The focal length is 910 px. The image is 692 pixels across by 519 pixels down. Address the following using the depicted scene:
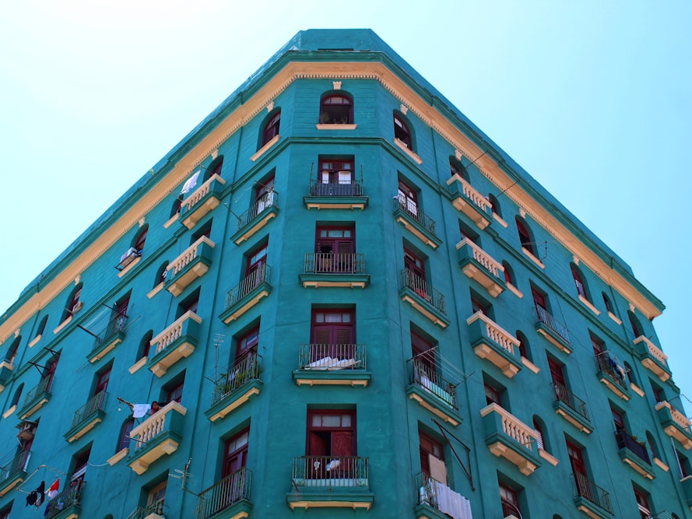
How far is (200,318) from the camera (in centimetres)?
3069

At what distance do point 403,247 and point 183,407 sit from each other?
9101mm

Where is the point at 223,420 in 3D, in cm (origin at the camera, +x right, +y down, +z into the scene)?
(-355, 468, 2625)

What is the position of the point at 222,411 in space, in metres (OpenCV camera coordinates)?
(-3.58, 4.39, 26.15)

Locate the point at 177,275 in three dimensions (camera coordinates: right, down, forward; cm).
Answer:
(-614, 60, 3303)

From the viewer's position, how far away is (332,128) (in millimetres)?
34779

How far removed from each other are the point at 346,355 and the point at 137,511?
7.79 metres

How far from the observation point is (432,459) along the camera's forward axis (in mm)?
25358

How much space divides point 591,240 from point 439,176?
1153 centimetres

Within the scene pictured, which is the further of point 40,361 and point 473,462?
point 40,361

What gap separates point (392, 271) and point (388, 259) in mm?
476

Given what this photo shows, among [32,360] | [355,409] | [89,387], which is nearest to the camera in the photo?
[355,409]

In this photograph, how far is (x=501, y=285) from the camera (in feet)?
110

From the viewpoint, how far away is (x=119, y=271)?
39.6m

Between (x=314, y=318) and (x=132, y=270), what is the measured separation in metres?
13.2

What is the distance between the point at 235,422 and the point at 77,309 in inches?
674

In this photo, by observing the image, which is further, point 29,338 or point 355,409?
point 29,338

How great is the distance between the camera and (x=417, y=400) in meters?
25.9

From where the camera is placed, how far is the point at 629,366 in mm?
40634

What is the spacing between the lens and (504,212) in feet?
130

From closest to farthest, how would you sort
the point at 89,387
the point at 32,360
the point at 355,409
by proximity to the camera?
the point at 355,409 → the point at 89,387 → the point at 32,360

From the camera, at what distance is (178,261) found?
3403cm

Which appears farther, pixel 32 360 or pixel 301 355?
pixel 32 360
